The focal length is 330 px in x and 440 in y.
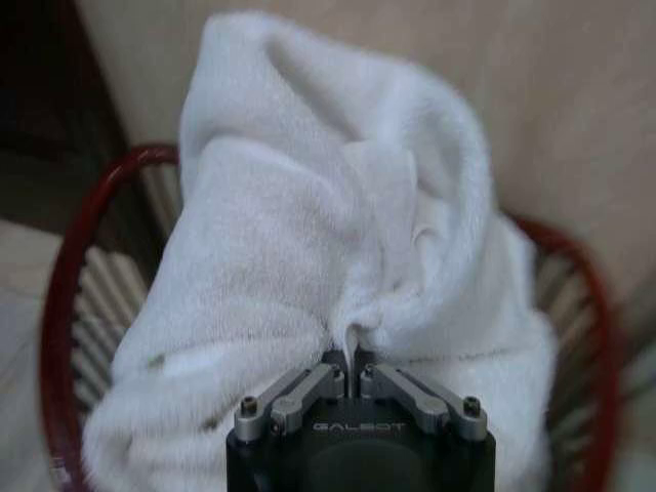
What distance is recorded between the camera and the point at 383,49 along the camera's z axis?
0.250 m

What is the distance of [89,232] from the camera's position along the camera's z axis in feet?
0.948

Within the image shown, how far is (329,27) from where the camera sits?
9.84 inches
